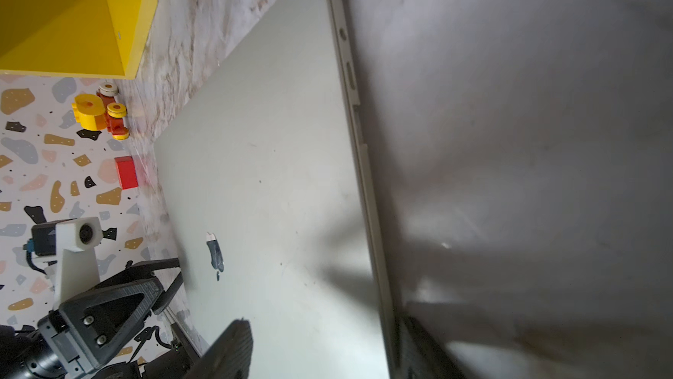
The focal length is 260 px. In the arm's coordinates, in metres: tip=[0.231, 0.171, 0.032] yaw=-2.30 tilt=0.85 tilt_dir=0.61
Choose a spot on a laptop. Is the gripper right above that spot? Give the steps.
Laptop: at (262, 152)
Where the gripper would land: (358, 308)
Error right in the picture ≈ -0.063 m
Error up in the picture ≈ 0.052 m
Picture right, in the arm's axes = (cos(yaw), sin(yaw)) = (cos(-2.30), sin(-2.30)) = (-0.666, -0.746)
Picture up, in the arm's axes = (-sin(yaw), cos(yaw)) = (0.746, -0.666)
Move = error right × picture right + error up × picture up = -0.063 × (-0.666, -0.746) + 0.052 × (0.746, -0.666) = (0.081, 0.012) m
Goal = tip + move = (0.231, 0.171) + (0.081, 0.012) = (0.312, 0.183) m
Distance to move = √(0.081² + 0.012²) = 0.082 m
Lined up (within 0.02 m)? 0.082 ≥ 0.02, so no
